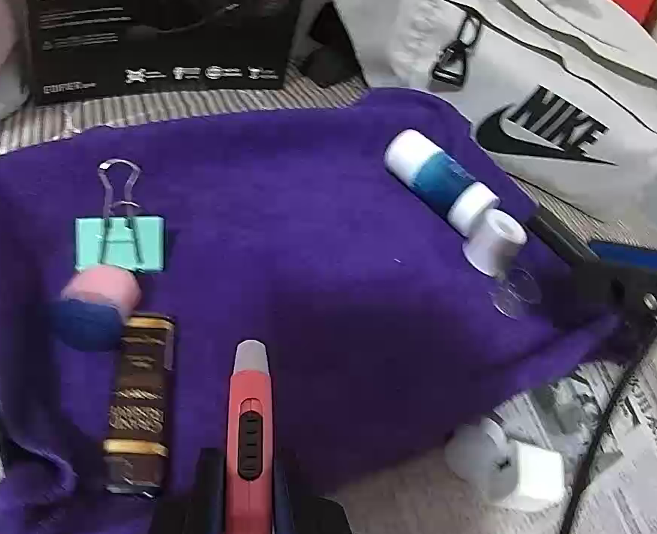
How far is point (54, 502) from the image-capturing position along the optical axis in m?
0.11

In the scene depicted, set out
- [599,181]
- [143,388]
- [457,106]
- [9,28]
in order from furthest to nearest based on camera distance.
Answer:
[599,181] → [457,106] → [9,28] → [143,388]

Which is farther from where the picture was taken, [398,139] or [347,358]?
[398,139]

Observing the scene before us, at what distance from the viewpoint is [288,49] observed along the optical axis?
360 millimetres

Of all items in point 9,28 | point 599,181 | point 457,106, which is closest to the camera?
point 9,28

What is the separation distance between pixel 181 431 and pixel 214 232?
0.11 meters

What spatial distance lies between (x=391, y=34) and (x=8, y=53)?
293 mm

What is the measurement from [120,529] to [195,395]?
2.87 inches

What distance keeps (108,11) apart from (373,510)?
346 millimetres

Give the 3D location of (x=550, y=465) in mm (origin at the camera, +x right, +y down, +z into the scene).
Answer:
(105, 84, 179)

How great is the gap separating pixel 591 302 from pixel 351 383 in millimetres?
117

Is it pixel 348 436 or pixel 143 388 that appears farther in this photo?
pixel 348 436

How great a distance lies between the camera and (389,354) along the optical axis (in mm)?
220

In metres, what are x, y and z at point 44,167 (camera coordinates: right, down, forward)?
(-0.146, -0.059, 0.207)

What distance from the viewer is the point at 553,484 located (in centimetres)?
17.4

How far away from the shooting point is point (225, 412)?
0.576 ft

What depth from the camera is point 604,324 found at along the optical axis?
0.792 ft

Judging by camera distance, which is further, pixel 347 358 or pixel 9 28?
pixel 9 28

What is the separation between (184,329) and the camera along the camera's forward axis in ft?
0.64

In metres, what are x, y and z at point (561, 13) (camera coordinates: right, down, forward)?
(0.213, -0.229, 0.326)

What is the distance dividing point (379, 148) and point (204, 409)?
0.743 feet

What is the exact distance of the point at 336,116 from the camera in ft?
1.00

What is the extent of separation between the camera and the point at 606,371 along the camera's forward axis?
271mm
